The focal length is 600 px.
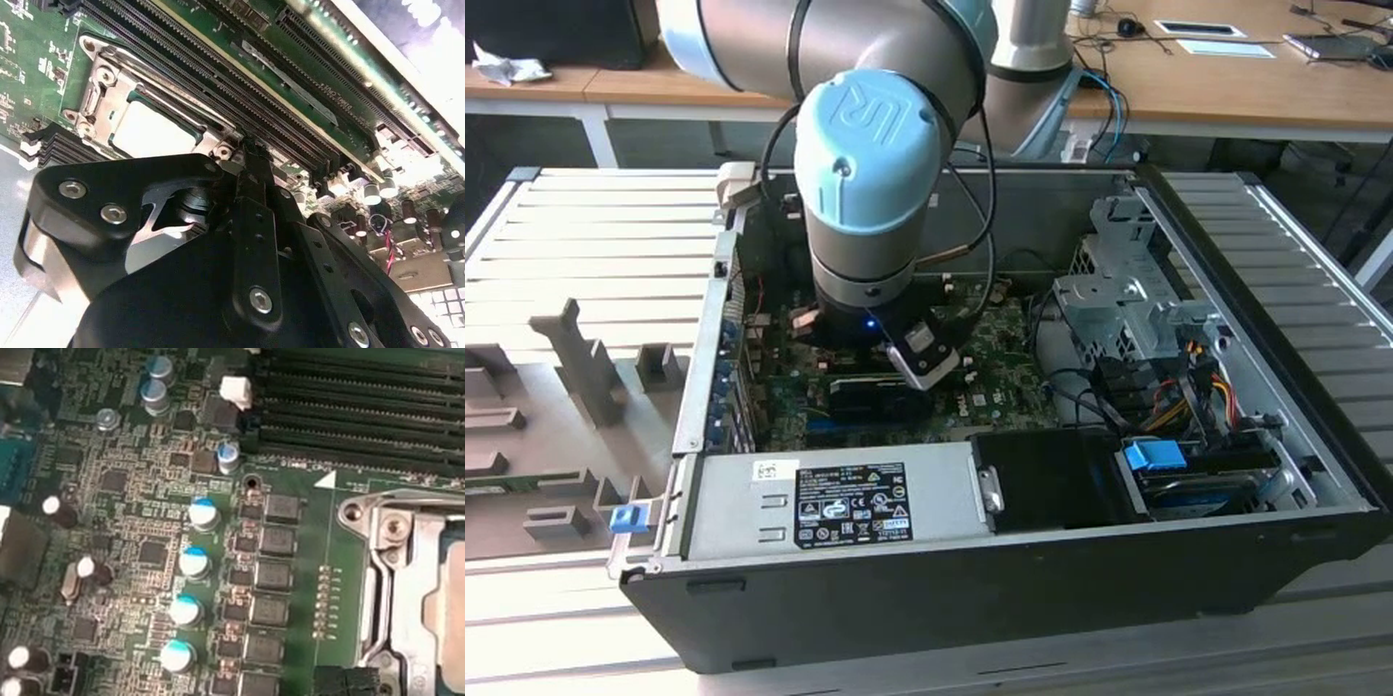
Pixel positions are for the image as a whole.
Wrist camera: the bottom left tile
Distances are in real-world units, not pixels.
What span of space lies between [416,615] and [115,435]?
0.109 metres

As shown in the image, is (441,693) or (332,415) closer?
(441,693)

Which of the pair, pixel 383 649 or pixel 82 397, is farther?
pixel 82 397

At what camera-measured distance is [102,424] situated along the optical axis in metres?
0.197

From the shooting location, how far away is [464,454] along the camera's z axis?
0.185 meters

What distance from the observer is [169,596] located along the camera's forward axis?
0.181 meters

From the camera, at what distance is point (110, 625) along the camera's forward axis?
0.591 ft

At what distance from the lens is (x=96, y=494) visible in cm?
19.2

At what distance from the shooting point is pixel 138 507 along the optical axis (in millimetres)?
190

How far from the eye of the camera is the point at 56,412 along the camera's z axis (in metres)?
0.201

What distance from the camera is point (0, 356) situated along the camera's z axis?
0.179 meters

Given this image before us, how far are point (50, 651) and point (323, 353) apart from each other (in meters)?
0.126

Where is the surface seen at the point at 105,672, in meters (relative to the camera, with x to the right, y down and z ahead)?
(-0.035, 0.041, 0.177)

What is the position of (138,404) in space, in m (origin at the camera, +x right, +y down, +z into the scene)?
(-0.030, -0.039, 0.200)

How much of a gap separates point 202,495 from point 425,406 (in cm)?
7.7

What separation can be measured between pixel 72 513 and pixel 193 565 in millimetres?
42

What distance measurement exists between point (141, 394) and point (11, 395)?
38 millimetres

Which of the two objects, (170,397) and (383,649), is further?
(170,397)

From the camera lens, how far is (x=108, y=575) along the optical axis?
18.1 centimetres

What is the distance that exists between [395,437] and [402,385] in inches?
0.76

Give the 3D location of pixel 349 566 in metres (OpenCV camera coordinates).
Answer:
(0.035, 0.013, 0.179)
